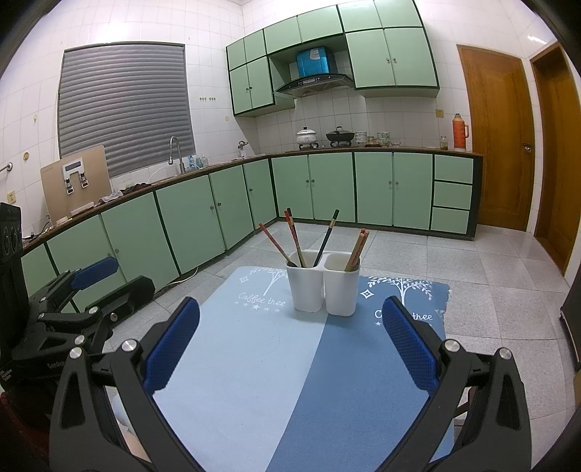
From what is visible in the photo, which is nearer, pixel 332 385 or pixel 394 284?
pixel 332 385

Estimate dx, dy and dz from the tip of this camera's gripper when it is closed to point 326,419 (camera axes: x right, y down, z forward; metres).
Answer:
(0.052, 0.236, 0.118)

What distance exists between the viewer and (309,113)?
2380mm

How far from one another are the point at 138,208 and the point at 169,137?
3.274 ft

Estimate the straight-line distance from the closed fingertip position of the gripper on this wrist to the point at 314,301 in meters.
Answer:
0.358

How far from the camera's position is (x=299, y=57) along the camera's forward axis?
1837 millimetres

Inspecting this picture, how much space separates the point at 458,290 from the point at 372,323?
1.104 metres

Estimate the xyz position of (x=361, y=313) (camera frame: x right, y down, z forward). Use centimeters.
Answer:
(15.5, 16.6, 45.4)

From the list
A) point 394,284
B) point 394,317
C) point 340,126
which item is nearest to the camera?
point 394,317

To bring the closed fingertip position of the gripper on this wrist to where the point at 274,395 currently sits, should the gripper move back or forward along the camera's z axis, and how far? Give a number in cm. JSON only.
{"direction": "forward", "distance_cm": 17.0}

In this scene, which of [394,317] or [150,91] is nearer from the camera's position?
[394,317]

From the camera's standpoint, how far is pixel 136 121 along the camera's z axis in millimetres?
1457

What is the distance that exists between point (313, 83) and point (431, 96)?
47.57 inches

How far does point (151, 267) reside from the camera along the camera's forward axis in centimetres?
135.6

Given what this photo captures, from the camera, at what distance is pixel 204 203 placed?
5.496 feet

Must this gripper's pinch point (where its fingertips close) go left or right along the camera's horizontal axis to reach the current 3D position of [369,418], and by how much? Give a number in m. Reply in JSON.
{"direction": "right", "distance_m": 0.117}

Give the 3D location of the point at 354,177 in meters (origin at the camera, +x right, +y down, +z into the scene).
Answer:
(0.589, -0.559, 1.940)

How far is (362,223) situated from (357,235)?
17.9cm

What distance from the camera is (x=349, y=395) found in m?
0.281

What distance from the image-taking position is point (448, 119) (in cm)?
160.4

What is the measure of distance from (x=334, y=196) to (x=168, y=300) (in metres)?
1.739

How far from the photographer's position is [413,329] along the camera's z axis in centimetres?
8.1

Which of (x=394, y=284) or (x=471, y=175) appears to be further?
(x=471, y=175)

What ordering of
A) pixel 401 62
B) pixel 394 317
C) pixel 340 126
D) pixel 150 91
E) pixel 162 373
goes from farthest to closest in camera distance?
pixel 340 126 > pixel 150 91 > pixel 401 62 > pixel 394 317 > pixel 162 373

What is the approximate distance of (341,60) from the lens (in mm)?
1886

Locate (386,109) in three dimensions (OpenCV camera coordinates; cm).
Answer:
(101.1, -136.5, 191.9)

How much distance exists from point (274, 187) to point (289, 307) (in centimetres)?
209.8
